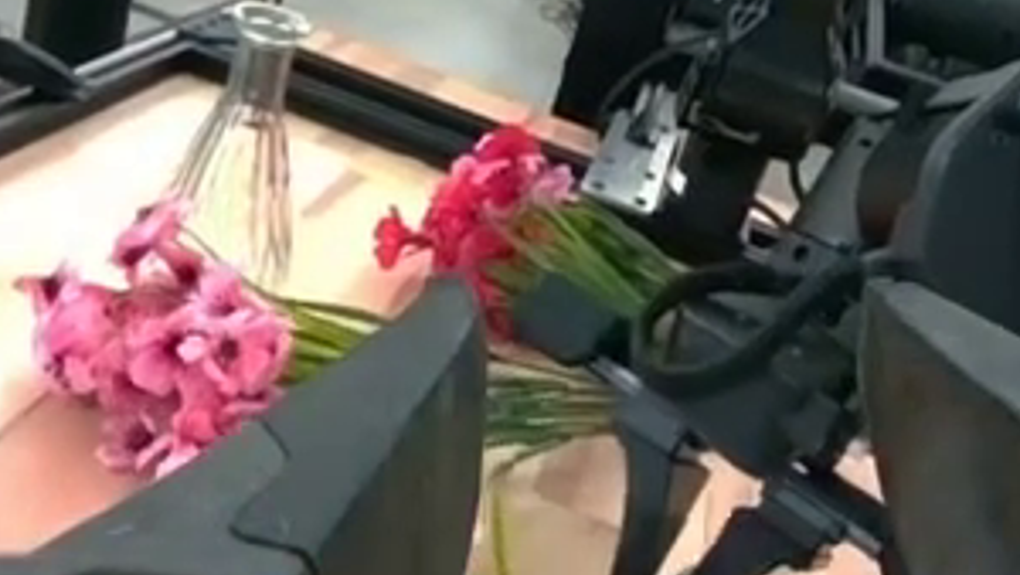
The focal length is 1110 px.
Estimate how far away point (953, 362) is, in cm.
8.5
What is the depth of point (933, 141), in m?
0.304
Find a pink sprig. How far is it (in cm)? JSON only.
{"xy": [164, 348], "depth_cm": 39.4}
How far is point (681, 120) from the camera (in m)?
0.715
